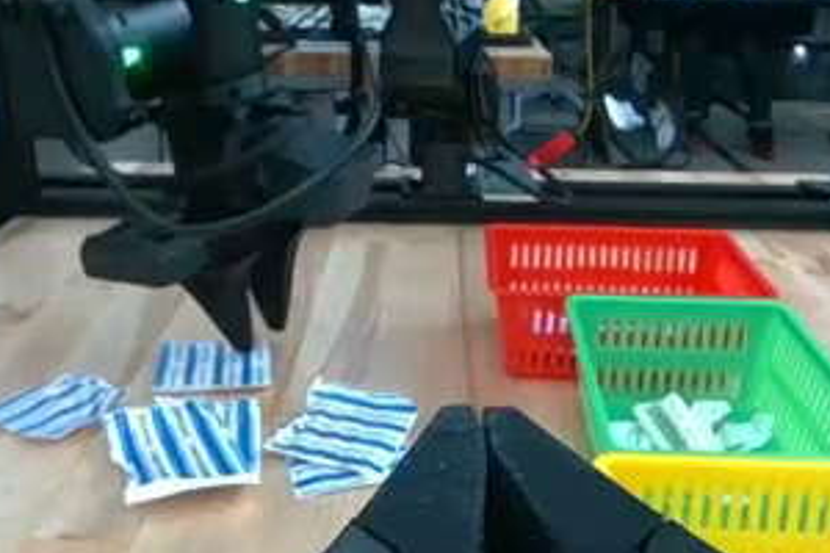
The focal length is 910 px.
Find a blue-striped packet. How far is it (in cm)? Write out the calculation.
Position in the image: (65, 405)
Opposite edges: (3, 430), (115, 387)
Size in the image = sqrt((115 - 3)^2 + (430 - 387)^2) = 120 px
Physical size ≈ 5.8 cm
Depth = focal length * physical size / size in the image = 910 * 5.8 / 120 = 44.0 cm
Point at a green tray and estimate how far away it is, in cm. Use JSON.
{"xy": [709, 349], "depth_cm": 46.3}
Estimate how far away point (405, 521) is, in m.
0.076
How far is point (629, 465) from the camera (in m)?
0.320
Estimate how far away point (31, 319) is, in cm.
56.9
